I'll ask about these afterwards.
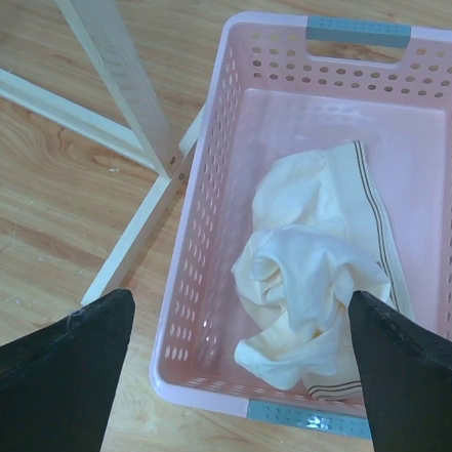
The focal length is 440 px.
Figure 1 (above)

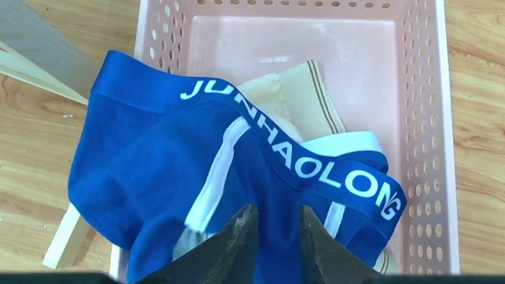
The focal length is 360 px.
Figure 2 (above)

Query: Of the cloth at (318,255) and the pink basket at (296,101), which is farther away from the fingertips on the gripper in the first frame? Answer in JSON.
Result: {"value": "pink basket"}
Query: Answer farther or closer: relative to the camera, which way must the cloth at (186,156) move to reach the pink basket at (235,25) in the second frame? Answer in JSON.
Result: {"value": "farther"}
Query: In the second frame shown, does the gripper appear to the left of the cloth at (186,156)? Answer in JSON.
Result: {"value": false}
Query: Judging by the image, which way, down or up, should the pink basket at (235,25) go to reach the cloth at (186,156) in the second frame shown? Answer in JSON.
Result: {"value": "down"}
